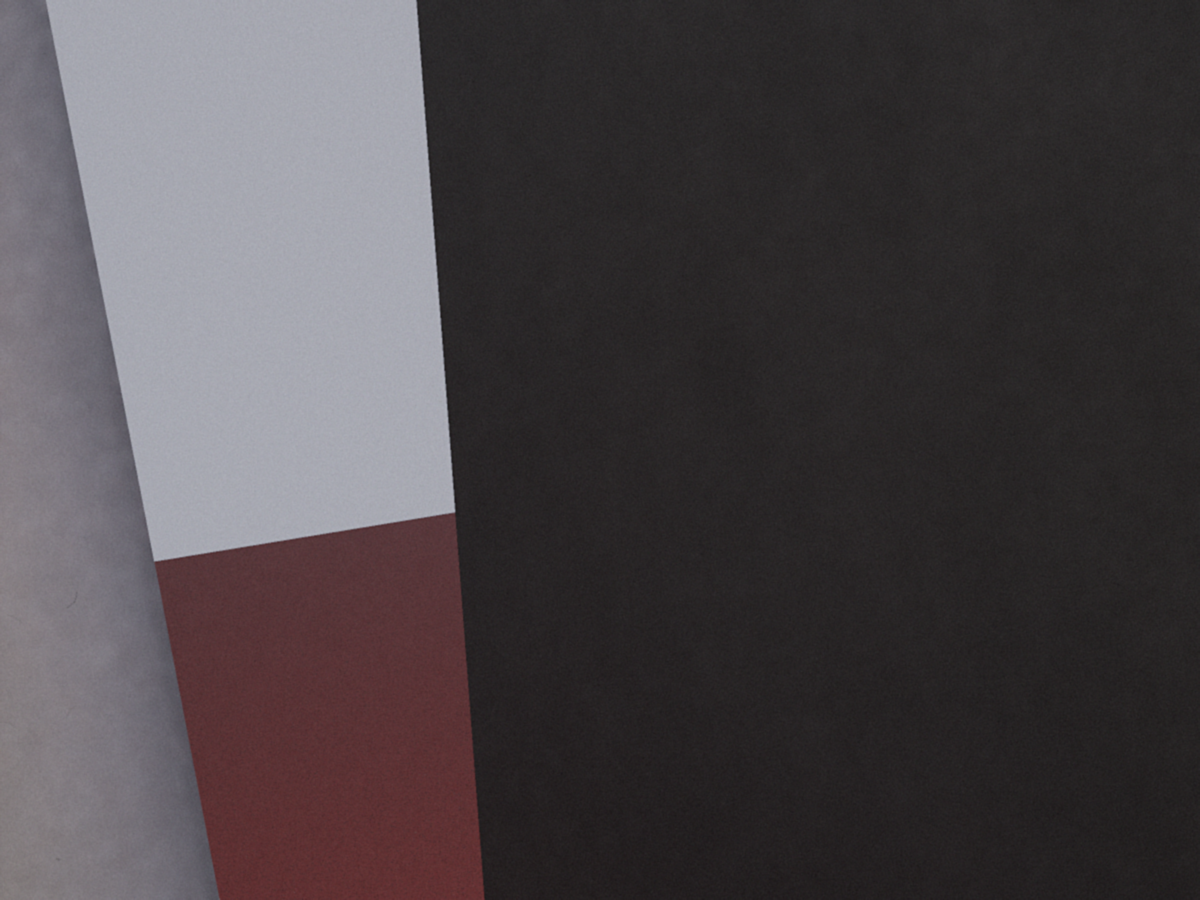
<question>What depth does the camera see the surface at (985, 217) at, in metres? A rough figure will do.</question>
<answer>roughly 0.60 m</answer>
<question>Using depth, how far is the surface at (985, 217) from the surface at (22, 425), in metres? A rough figure will do.</question>
<answer>roughly 0.32 m</answer>
<question>Which of these two is further from the camera: the surface at (692, 173), the surface at (196, 747)?</question>
<answer>the surface at (196, 747)</answer>
<question>Of the two, the surface at (13, 752) and the surface at (993, 455), which one is farther back?</question>
<answer>the surface at (993, 455)</answer>
<question>What's the camera depth reading for the surface at (47, 190), in metres? A rough figure will do.</question>
<answer>roughly 0.40 m</answer>
<question>how far between the surface at (13, 752) and the surface at (993, 455)
In metres, please. A rough figure will do.</question>
<answer>roughly 0.33 m</answer>
<question>How far into the scene is the surface at (22, 425), counting from the camera, in metres? A rough figure will do.</question>
<answer>roughly 0.39 m</answer>
